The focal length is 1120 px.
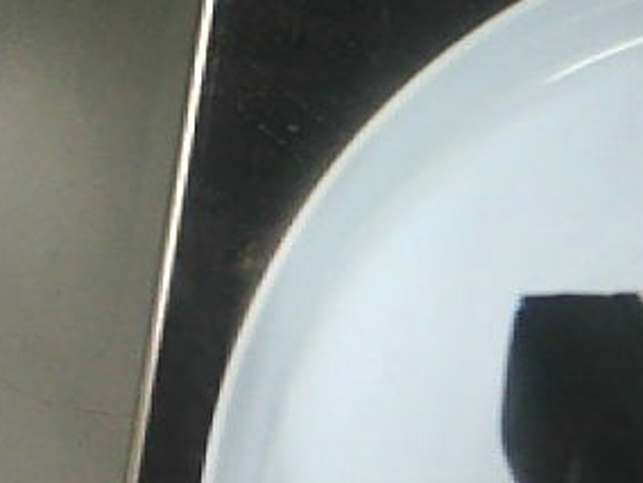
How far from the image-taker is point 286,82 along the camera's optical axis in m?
0.183

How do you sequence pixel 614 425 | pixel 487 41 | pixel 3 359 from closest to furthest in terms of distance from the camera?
pixel 614 425 → pixel 487 41 → pixel 3 359

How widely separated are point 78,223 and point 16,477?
22.5cm

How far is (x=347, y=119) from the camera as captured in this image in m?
0.183

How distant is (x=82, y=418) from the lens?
987 mm

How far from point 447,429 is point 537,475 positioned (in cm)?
7.0

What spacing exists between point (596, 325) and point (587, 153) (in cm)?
7.7

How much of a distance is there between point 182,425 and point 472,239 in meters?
0.054

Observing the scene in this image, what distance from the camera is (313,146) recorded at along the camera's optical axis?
183 millimetres

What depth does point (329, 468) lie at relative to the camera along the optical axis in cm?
18.0

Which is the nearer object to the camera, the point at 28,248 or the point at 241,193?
the point at 241,193

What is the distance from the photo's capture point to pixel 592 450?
100 mm

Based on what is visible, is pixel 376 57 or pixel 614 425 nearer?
pixel 614 425

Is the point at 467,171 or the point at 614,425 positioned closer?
the point at 614,425

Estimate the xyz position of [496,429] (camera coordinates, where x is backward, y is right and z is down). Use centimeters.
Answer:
(-18.3, 2.6, 2.8)

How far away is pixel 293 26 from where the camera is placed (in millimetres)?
183

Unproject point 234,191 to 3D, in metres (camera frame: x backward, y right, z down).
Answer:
(-0.182, -0.014, -0.008)

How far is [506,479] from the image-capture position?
18.3 cm

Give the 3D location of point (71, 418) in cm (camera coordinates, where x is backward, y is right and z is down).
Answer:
(-98.7, -21.9, 15.5)

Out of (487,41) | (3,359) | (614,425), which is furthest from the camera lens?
(3,359)

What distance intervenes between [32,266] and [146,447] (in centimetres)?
84.2

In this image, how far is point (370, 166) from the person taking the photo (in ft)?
0.566

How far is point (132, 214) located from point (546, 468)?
35.66 inches
